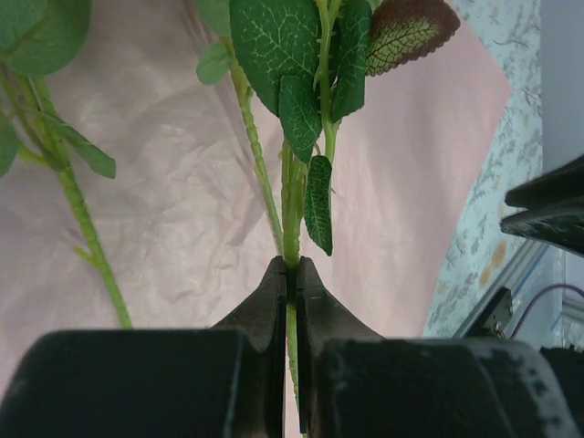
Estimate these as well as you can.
Operator: Camera-wise, pixel (269, 238) or pixel (161, 214), which is closer? Tell me briefly.
Robot: That's pixel (161, 214).
Operator: What's the range from the camera to pixel (402, 23)? Tell me briefly.
Robot: Its depth is about 10.2 centimetres.
Operator: If I'm looking through this camera, how far away is pixel (349, 267)? Tell me briefly.
Robot: I'd estimate 30.0 centimetres.
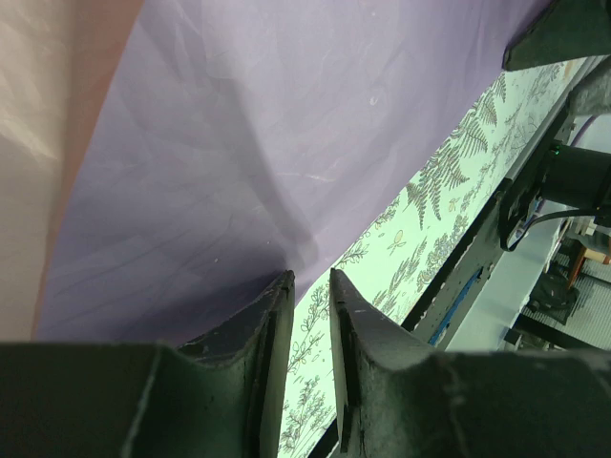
Operator: Camera-wise, pixel (469, 164) or pixel (86, 310), which is closer? Tell me briefly.
Robot: That's pixel (86, 310).
Operator: What's the range from the camera to pixel (54, 153)? Tell me briefly.
Robot: Its depth is about 7.6 centimetres.
Operator: If I'm looking through this camera, how far away is pixel (265, 405)? Tell me briefly.
Robot: I'd estimate 7.9 centimetres.
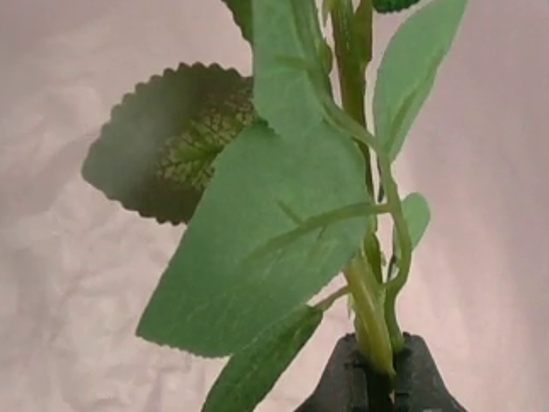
Operator: Camera-wise, pixel (45, 183) or pixel (281, 57), which is closer? Tell me briefly.
Robot: That's pixel (281, 57).
Operator: What's the range from the camera to pixel (323, 390)? Tell me briefly.
Robot: Its depth is about 10.8 centimetres.
Operator: If I'm looking through this camera, how far away is pixel (96, 135)? Tell me briefly.
Robot: I'd estimate 27.0 centimetres.
